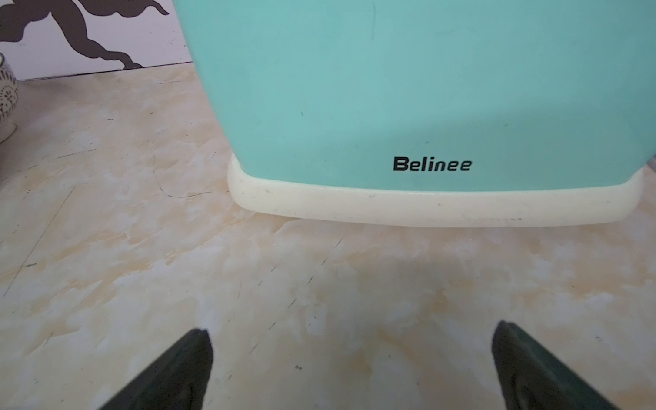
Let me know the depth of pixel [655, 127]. roughly 13 centimetres
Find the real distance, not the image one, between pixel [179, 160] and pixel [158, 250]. roughly 9 centimetres
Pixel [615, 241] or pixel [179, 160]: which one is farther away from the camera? pixel [179, 160]
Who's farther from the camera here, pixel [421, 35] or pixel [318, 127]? pixel [318, 127]
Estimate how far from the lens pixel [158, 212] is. roughly 24 centimetres
